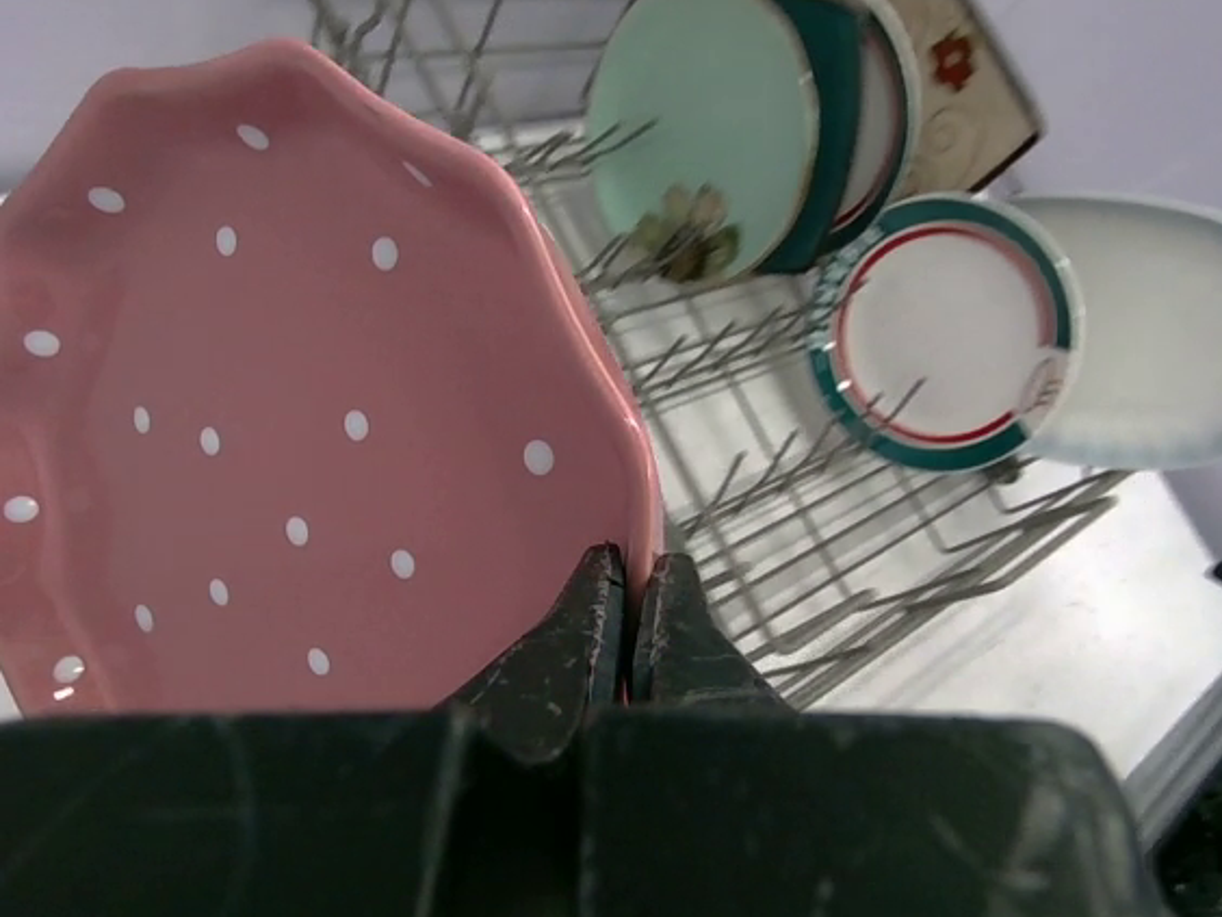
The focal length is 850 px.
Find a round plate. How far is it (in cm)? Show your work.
Position in the image: (945, 313)
Endpoints: (850, 430), (1044, 235)
Size in the image = sqrt((1044 - 850)^2 + (430 - 235)^2) = 275 px
True size ≈ 19.4 cm
Distance = focal length * true size / size in the image = 850 * 19.4 / 275 = 60.0 cm
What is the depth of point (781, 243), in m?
0.573
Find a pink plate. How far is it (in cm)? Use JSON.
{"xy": [326, 434], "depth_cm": 17.8}
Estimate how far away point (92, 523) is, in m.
0.205
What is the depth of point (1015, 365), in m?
0.595
